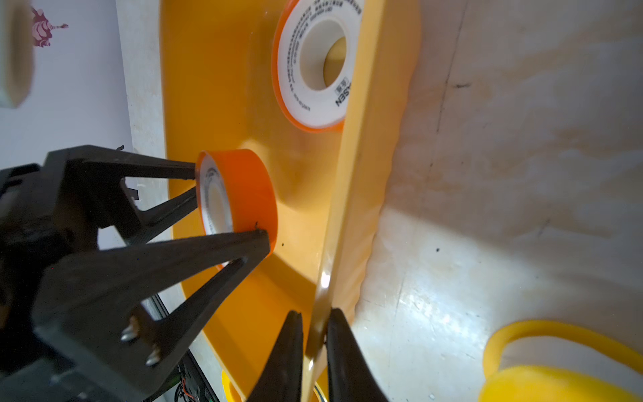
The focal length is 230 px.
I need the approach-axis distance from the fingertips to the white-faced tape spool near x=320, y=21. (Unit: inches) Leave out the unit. 3.4
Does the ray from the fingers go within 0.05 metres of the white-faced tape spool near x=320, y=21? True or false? false
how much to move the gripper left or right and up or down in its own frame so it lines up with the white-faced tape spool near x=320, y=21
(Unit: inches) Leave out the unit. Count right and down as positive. [0.1, -4.4]
